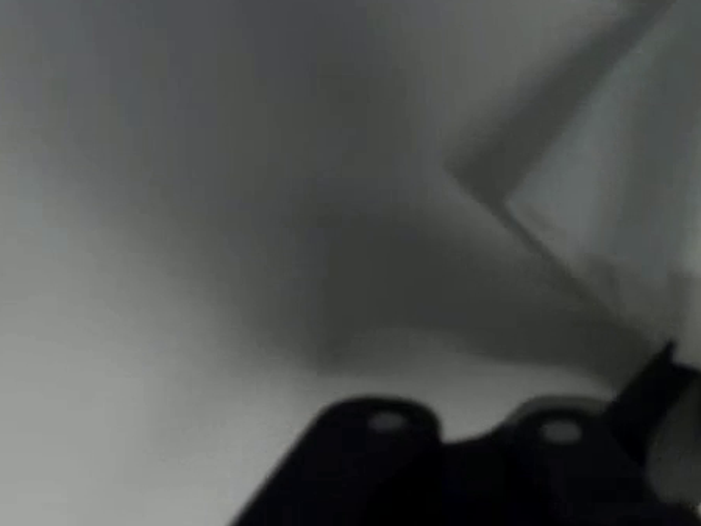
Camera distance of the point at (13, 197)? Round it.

17 centimetres

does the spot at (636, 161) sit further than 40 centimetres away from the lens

No

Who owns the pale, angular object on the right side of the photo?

The photo does not show who owns the pale, angular object, so I cannot tell.

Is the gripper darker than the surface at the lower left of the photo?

Yes, it is darker.

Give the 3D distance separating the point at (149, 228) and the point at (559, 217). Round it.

6 centimetres

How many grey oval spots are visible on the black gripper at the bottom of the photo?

Two grey oval spots.

